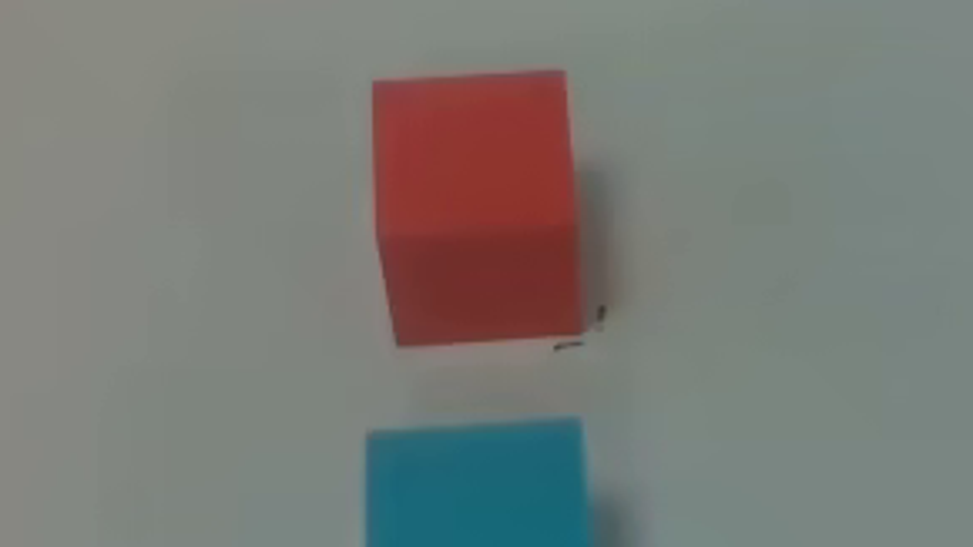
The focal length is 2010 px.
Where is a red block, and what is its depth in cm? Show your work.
Pixel: (478, 203)
Edges: (468, 77), (485, 342)
Apparent span = √((485 − 468)² + (342 − 77)²) = 266 px
Physical span ≈ 5.5 cm
Depth = focal length × physical span / apparent span = 2010 × 5.5 / 266 = 41.6 cm
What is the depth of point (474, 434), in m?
0.373
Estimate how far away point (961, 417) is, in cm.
42.1
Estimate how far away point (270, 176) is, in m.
0.457
